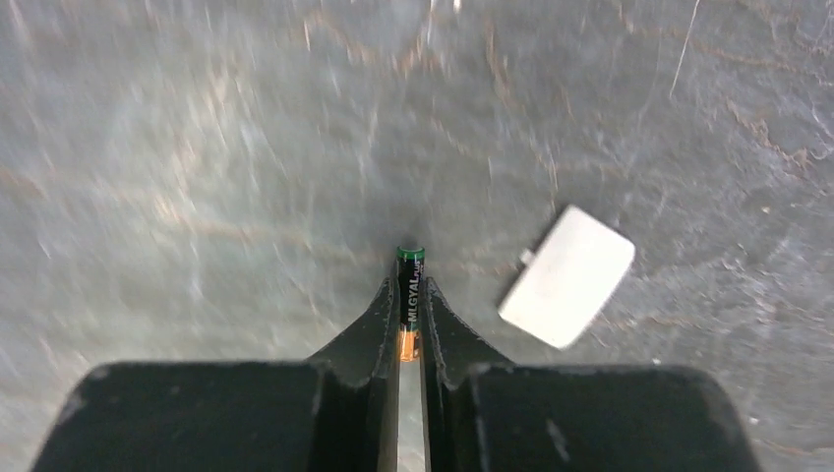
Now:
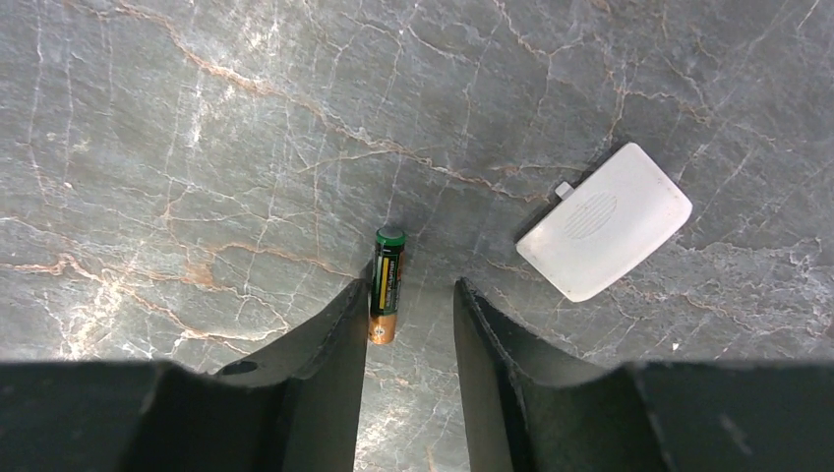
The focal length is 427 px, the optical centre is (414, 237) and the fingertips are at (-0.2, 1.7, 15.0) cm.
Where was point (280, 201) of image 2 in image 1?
[282, 324]
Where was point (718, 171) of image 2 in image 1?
[646, 212]
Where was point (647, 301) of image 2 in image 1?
[621, 329]
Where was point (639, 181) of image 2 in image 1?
[585, 235]
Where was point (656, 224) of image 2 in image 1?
[609, 267]
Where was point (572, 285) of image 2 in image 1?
[555, 335]
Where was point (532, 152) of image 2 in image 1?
[493, 232]
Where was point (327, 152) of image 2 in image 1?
[318, 274]
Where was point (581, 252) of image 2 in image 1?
[554, 305]
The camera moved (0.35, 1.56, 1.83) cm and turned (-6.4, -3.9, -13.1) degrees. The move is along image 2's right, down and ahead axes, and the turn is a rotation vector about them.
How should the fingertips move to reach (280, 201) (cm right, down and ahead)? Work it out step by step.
Same point in image 1: (282, 324)
Lens distortion: small
With the camera's turn undone = (282, 324) rotated by (6.4, 3.9, 13.1) degrees = (304, 247)
Disparity in y = 247 - 201 = 46 px
Pixels from centre = 247 - 237 = 10 px
Depth = (focal length * move down - pixels from centre * move ahead) / disparity = (427 * 1.56 - 10 * 1.83) / 46 = (666.12 - 18.3) / 46 = 647.82 / 46 = 14.1 cm
Right of the camera = (x - centre x) * depth / focal length = (280 - 414) * 14.1 / 427 = -4.4 cm
Down from the camera = (y - centre y) * depth / focal length = (201 - 237) * 14.1 / 427 = -1.2 cm
From the fingertips = (right, down, depth) - fingertips = (-4.4, -1.2, 14.1) - (-0.2, 1.7, 15.0) = (-4.2, -2.9, -0.9) cm
Would the fingertips close on that exact spot? no
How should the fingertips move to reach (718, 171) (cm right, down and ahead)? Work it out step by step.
Same point in image 1: (646, 212)
Lens distortion: small
With the camera's turn undone = (646, 212) rotated by (6.4, 3.9, 13.1) degrees = (692, 222)
Disparity in y = 222 - 171 = 51 px
Pixels from centre = 222 - 237 = -15 px
Depth = (focal length * move down - pixels from centre * move ahead) / disparity = (427 * 1.56 - (-15) * 1.83) / 51 = (666.12 - (-27.45)) / 51 = 693.57 / 51 = 13.6 cm
Right of the camera = (x - centre x) * depth / focal length = (718 - 414) * 13.6 / 427 = 9.7 cm
Down from the camera = (y - centre y) * depth / focal length = (171 - 237) * 13.6 / 427 = -2.1 cm
From the fingertips = (right, down, depth) - fingertips = (9.7, -2.1, 13.6) - (-0.2, 1.7, 15.0) = (9.9, -3.8, -1.4) cm
Would the fingertips close on that exact spot? no
